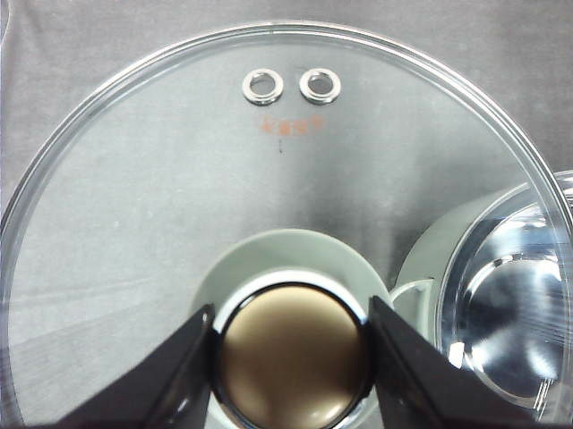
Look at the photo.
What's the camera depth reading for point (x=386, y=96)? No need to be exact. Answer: 47 centimeters.
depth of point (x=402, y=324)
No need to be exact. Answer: 11 centimeters.
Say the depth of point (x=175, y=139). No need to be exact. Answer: 46 centimeters.
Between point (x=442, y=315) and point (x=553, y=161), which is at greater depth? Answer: Point (x=553, y=161).
